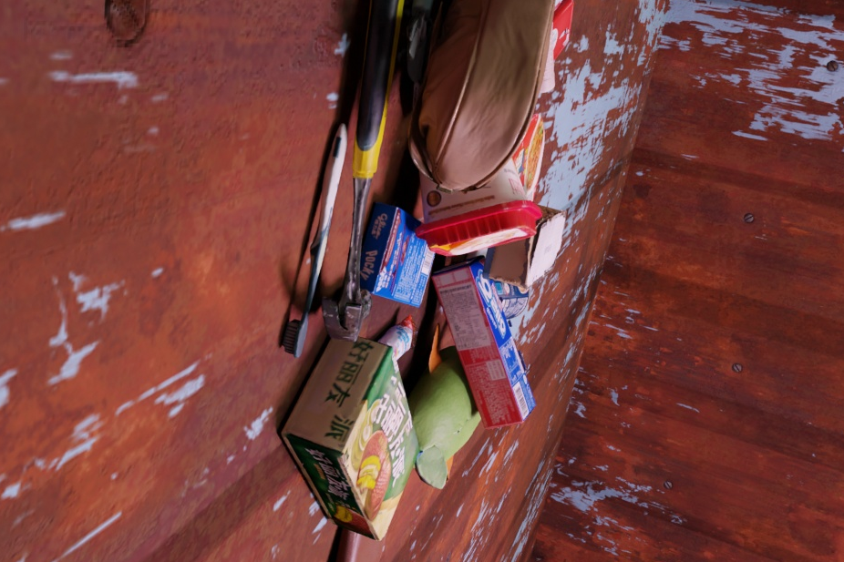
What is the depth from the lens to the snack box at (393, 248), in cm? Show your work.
Edge pixels: (400, 207), (377, 296)
Actual span across the line of sight ≈ 9.2 cm
Apparent span = √((400 - 377)² + (296 - 207)²) = 92 px
Focal length ≈ 840 px
Distance = focal length · actual span / apparent span = 840 · 9.2 / 92 = 84.0 cm
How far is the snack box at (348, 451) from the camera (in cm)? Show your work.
Edge pixels: (360, 338), (360, 534)
Actual span across the line of sight ≈ 19.3 cm
Apparent span = 534 - 338 = 196 px
Distance = focal length · actual span / apparent span = 840 · 19.3 / 196 = 82.7 cm
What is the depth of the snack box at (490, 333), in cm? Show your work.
Edge pixels: (457, 264), (514, 424)
Actual span across the line of sight ≈ 20.8 cm
Apparent span = √((514 - 457)² + (424 - 264)²) = 170 px
Distance = focal length · actual span / apparent span = 840 · 20.8 / 170 = 102.8 cm
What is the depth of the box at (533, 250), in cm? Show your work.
Edge pixels: (488, 277), (565, 214)
Actual span across the line of sight ≈ 12.1 cm
Apparent span = √((565 - 488)² + (277 - 214)²) = 99 px
Distance = focal length · actual span / apparent span = 840 · 12.1 / 99 = 102.7 cm
